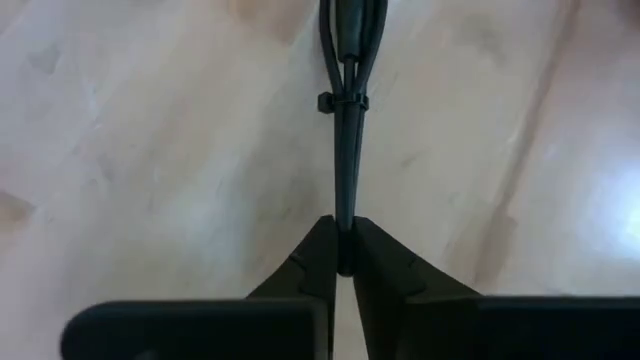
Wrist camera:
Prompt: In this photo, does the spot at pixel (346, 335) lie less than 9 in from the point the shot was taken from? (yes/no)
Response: Yes.

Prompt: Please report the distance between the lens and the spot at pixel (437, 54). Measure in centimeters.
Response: Approx. 13.1 cm.

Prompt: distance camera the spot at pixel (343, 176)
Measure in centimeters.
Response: Approx. 10.2 cm.

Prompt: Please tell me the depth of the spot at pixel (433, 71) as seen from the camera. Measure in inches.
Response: Approx. 5.1 in.

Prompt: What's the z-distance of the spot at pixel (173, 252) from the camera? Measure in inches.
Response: Approx. 4.3 in.

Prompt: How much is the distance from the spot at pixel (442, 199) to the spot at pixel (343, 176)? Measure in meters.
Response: Approx. 0.045 m.

